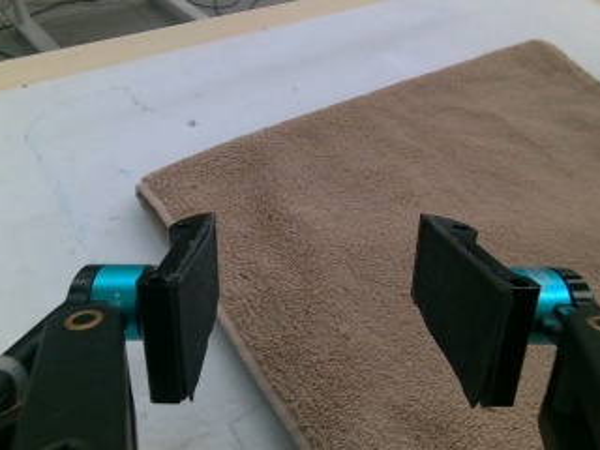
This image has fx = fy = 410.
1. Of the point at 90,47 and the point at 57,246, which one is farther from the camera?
point at 90,47
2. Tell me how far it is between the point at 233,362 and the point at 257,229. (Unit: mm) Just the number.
68
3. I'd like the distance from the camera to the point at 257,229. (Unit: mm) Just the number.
206
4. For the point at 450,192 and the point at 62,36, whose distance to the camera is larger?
point at 62,36
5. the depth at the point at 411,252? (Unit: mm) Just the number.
212
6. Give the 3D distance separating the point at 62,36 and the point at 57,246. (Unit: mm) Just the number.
1581
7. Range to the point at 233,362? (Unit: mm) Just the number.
165
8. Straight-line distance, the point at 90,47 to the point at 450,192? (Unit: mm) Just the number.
294
